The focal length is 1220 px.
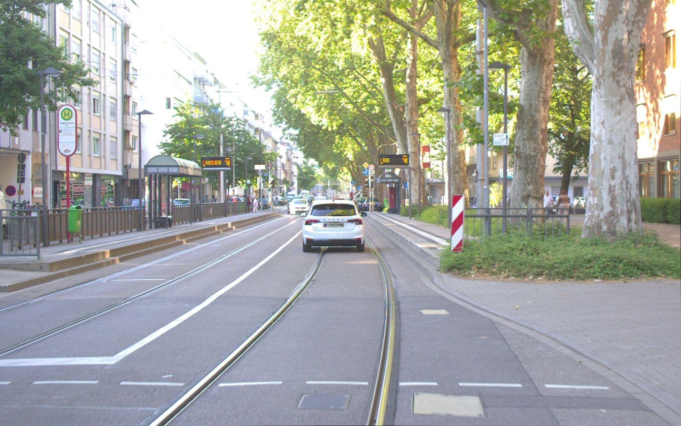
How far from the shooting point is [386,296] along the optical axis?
1861 cm

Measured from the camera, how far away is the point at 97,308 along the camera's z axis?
54.8 ft

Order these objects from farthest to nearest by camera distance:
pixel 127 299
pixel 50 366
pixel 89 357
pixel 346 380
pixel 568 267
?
pixel 568 267, pixel 127 299, pixel 89 357, pixel 50 366, pixel 346 380

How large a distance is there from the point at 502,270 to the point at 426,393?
11301 millimetres

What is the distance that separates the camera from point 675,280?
775 inches

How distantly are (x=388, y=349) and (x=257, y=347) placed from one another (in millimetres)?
1368

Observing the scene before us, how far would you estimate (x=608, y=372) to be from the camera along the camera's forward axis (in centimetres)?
1089

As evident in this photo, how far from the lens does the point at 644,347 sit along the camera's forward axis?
12.2 metres

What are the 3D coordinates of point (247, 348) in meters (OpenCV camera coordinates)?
(-0.93, 1.42, 12.46)

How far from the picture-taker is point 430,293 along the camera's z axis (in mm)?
18642

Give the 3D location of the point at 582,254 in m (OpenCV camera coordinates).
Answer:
(4.10, 0.77, 20.42)

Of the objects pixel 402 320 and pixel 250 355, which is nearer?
pixel 250 355

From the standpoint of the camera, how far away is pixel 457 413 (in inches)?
347

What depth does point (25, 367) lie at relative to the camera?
11.0m

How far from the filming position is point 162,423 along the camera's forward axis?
8.21 m

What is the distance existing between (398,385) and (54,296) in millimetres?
10565

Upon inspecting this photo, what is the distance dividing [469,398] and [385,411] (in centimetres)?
76

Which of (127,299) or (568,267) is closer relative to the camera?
(127,299)

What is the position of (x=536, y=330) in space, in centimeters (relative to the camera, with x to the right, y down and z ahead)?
(230, 140, 1410)

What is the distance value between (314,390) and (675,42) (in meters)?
53.1

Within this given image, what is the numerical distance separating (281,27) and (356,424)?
63.4 metres

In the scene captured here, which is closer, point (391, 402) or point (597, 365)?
point (391, 402)

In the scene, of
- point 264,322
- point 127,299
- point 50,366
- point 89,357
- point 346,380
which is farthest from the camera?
point 127,299
